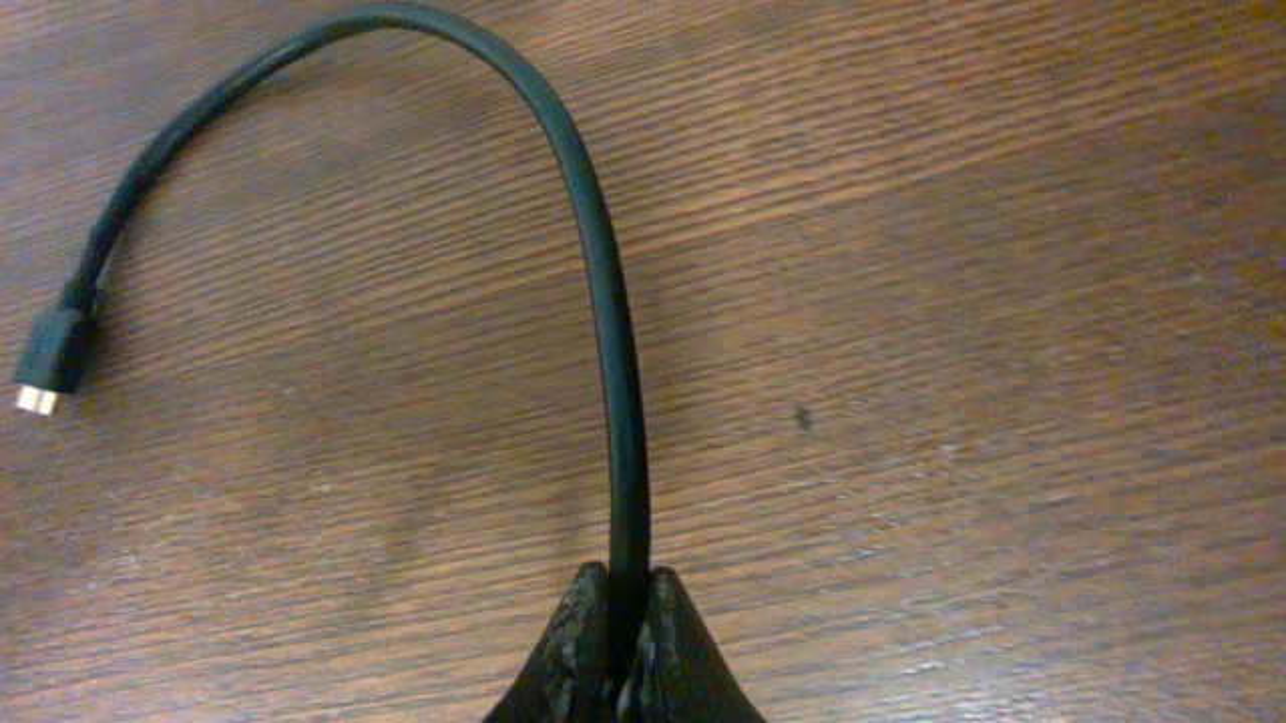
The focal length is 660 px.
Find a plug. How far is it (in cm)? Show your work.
Location: (55, 354)
Opposite edges: (35, 411), (73, 308)
Apparent size = √((73 − 35)² + (411 − 308)²) = 110 px
True size ≈ 2.8 cm
Distance from the camera = focal length × true size ÷ apparent size = 660 × 2.8 ÷ 110 = 16.8 cm
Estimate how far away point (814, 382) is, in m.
0.146
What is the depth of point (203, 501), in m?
0.164
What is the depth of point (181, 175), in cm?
17.6
